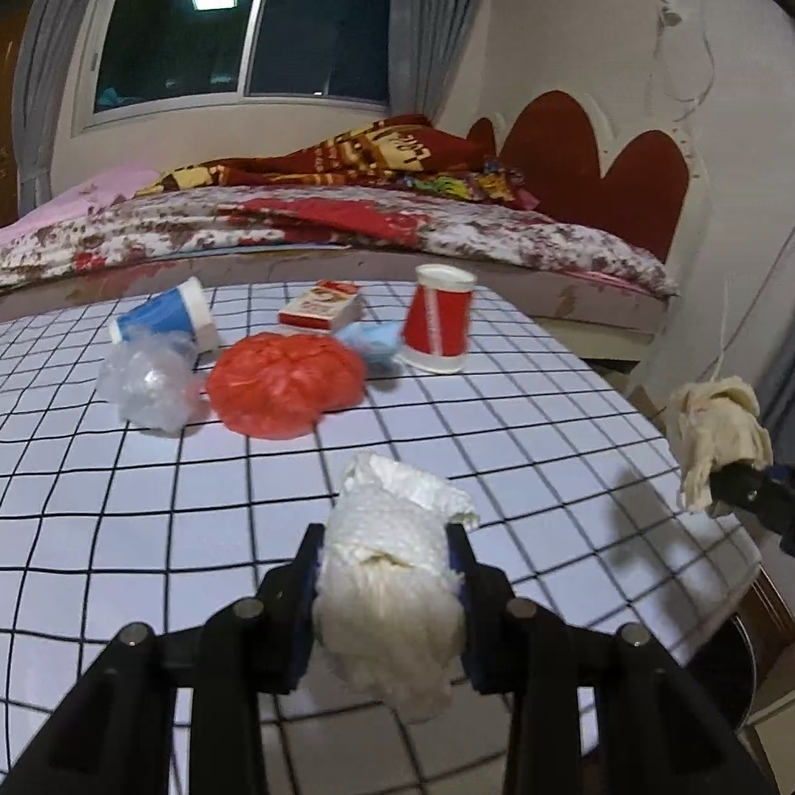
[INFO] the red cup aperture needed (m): 0.053
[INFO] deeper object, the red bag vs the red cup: red cup
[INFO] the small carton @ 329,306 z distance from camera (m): 0.343
